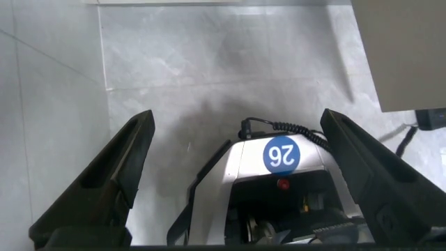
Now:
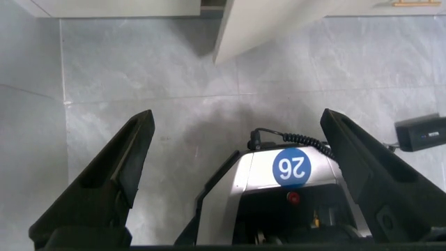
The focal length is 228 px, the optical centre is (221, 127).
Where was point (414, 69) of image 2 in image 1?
hidden
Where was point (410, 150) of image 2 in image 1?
[428, 129]
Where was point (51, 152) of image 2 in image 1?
[100, 137]
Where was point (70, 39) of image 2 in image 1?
[109, 26]
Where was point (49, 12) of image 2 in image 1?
out of view
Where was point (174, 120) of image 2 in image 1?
[212, 105]
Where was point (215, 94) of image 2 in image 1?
[250, 79]
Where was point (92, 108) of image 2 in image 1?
[132, 94]
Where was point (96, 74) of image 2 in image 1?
[135, 61]
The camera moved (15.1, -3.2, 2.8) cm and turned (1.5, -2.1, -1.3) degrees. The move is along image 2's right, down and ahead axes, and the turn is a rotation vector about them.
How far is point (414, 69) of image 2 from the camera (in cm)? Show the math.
In image 1: hidden, so can't triangulate
Depth by eye ≈ 87.3 cm
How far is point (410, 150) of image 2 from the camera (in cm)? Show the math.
In image 1: (428, 129)
Lens distortion: too large to triangulate
Depth by eye ≈ 82.2 cm
